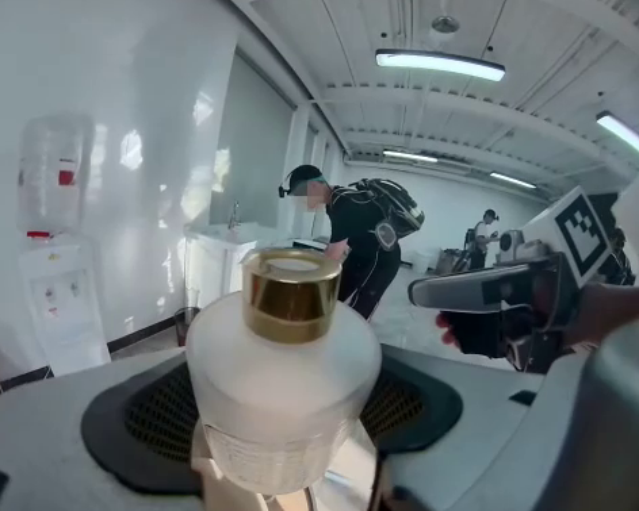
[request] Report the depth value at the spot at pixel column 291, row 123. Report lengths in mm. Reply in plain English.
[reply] Seen from the camera, the spot at pixel column 291, row 123 lies at a depth of 2653 millimetres.
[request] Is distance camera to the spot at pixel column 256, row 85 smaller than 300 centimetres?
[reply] yes
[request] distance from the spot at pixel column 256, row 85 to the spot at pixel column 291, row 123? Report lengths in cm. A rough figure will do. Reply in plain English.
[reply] The spot at pixel column 291, row 123 lies at a distance from the spot at pixel column 256, row 85 of about 97 centimetres.
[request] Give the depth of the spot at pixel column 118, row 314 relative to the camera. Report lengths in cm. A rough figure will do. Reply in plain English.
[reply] The camera is separated from the spot at pixel column 118, row 314 by 87 centimetres.
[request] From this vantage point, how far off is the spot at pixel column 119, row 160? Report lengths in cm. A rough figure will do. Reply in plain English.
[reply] The camera sees the spot at pixel column 119, row 160 at a depth of 70 centimetres.
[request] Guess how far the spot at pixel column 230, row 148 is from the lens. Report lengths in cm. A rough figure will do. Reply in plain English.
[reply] The distance from the camera to the spot at pixel column 230, row 148 is 167 centimetres.
